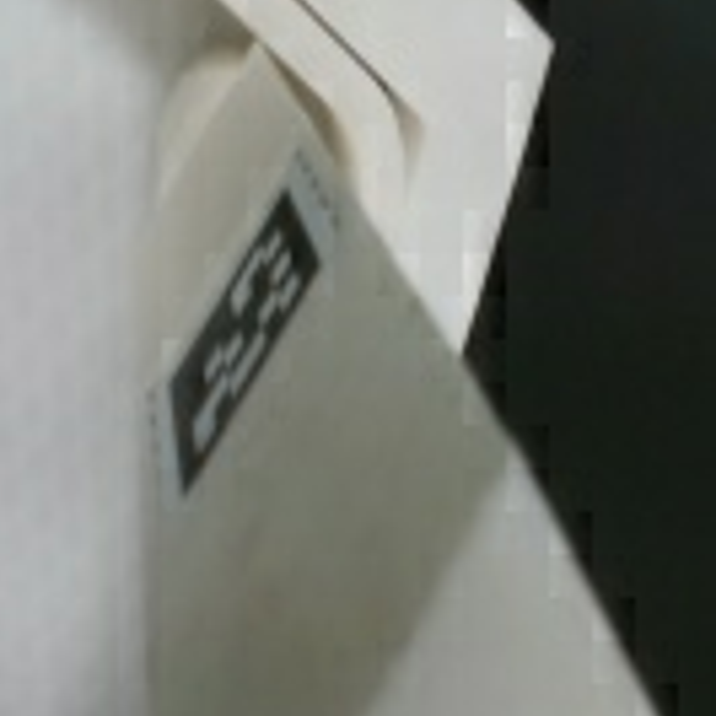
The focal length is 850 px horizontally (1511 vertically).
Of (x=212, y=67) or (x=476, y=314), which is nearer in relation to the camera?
(x=212, y=67)

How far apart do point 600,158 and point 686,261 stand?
0.105 ft

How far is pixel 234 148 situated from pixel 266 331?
0.044 m

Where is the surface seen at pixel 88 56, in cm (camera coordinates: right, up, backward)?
(-5.3, 3.3, -17.4)

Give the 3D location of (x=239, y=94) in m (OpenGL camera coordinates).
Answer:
(-0.019, 0.024, -0.141)

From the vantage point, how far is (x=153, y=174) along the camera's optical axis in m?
0.179

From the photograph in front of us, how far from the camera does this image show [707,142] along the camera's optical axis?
0.703ft

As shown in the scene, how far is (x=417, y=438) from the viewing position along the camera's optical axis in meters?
0.062

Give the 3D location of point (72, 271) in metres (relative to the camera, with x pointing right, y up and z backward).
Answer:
(-0.058, 0.010, -0.180)

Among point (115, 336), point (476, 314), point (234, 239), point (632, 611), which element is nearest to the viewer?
point (234, 239)

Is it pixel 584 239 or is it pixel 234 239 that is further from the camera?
pixel 584 239

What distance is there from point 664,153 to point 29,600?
0.161 meters

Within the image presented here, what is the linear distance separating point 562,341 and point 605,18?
46 mm

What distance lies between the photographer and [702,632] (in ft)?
0.793

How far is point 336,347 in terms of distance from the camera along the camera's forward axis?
3.05 inches

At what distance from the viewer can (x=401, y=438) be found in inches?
2.48

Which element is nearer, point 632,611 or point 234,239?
point 234,239

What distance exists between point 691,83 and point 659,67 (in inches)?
0.40

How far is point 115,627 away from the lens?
0.194 m

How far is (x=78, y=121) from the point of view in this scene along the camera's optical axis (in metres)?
0.175

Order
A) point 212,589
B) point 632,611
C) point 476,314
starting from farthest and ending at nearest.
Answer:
1. point 632,611
2. point 476,314
3. point 212,589

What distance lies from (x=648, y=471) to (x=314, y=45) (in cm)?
12.2

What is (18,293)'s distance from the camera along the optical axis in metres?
0.178
